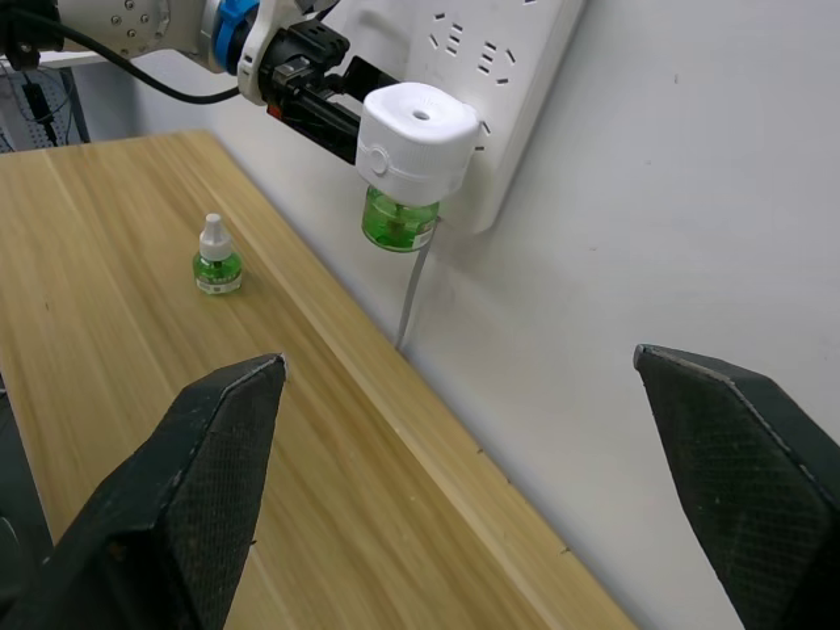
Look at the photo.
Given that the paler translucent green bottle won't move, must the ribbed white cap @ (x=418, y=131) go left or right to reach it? left
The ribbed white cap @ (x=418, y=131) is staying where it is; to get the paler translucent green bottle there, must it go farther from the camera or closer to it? closer
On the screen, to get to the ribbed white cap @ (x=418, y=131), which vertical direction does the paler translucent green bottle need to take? up
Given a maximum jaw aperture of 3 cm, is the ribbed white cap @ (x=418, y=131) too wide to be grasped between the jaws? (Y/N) Y
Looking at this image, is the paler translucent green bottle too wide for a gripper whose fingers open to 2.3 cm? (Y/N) Y
